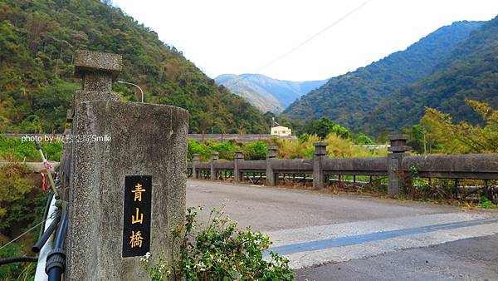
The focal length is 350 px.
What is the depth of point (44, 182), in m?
6.195
